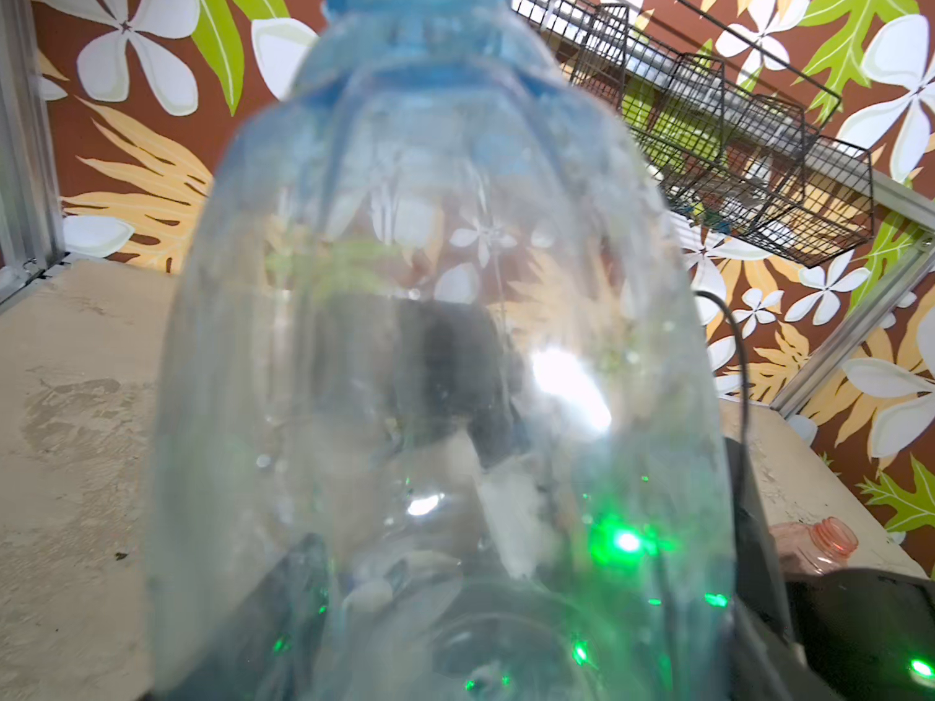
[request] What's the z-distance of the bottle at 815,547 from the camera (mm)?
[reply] Around 360 mm.
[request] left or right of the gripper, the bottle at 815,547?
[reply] Hmm, right.
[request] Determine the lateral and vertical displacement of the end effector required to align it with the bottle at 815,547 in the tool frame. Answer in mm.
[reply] Shift 284 mm to the right and 236 mm down.
